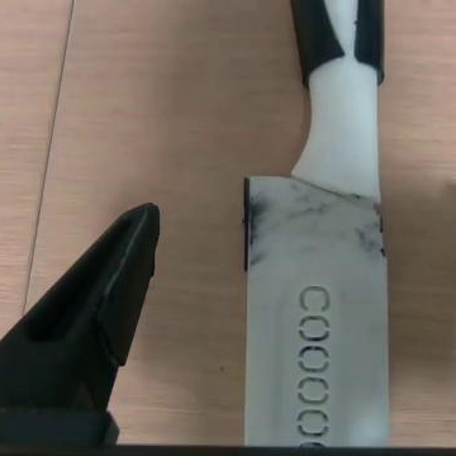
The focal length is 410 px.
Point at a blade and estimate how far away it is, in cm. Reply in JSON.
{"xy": [317, 381], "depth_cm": 12.1}
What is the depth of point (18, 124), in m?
0.167
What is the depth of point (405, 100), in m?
0.164
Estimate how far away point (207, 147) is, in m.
0.163
